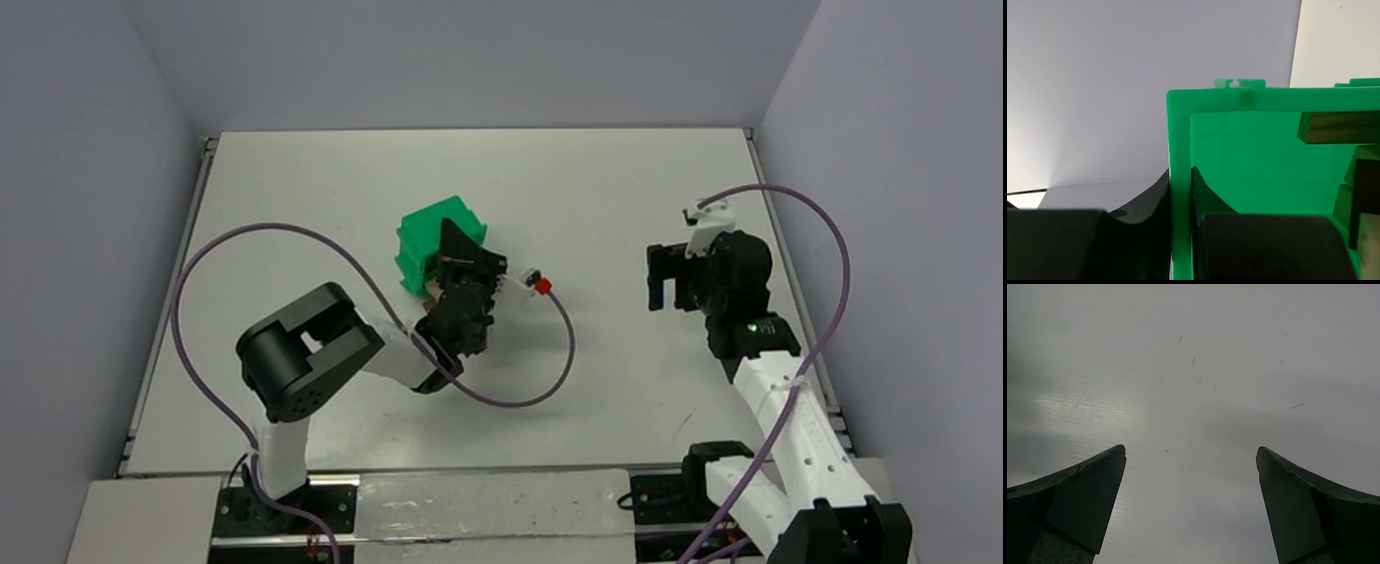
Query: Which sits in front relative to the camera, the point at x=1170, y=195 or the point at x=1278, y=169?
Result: The point at x=1170, y=195
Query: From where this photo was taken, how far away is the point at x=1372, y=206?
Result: 16.7 centimetres
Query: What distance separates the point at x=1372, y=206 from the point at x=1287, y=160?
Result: 6.8 centimetres
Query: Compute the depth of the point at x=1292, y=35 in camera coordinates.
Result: 43.9 centimetres
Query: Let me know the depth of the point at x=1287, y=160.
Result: 19.3 centimetres
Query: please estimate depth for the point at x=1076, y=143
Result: 67.9 centimetres
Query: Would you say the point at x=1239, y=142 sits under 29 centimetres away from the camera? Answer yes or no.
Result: Yes
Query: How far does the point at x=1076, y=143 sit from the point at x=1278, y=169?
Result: 64.2 centimetres
